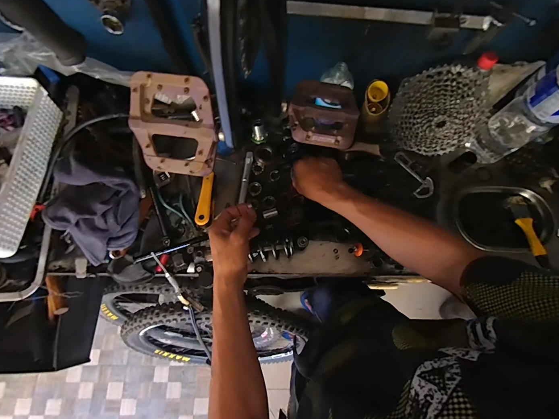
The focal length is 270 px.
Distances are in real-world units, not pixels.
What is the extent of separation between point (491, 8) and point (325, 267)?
547 mm

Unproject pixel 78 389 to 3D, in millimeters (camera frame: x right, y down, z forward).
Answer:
(-904, 815, 1259)

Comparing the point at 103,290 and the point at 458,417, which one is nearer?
the point at 458,417

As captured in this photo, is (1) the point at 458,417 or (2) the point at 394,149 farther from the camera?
(2) the point at 394,149

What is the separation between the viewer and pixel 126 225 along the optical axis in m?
0.540

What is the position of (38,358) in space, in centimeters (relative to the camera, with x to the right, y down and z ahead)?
(-57.8, 35.9, 67.6)

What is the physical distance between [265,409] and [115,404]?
4.221 ft

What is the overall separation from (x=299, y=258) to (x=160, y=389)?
1.153 meters

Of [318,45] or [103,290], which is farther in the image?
[103,290]

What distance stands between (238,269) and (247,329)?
0.305 ft

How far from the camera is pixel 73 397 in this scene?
4.106 ft

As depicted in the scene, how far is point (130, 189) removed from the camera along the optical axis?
0.531m

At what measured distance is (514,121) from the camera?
2.034ft

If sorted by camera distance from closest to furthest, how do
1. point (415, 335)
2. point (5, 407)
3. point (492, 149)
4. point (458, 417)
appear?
point (458, 417) < point (415, 335) < point (492, 149) < point (5, 407)

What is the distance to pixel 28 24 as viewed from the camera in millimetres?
280

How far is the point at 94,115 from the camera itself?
58.5 cm

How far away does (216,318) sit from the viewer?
1.318 ft

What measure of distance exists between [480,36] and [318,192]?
406 mm

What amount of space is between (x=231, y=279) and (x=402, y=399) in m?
0.263

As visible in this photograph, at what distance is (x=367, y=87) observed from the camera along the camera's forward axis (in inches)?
24.10

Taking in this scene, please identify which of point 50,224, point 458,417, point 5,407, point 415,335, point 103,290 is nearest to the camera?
point 458,417

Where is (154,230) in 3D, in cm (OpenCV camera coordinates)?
(-26.0, 4.5, 57.9)

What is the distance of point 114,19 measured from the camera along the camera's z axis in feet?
1.530
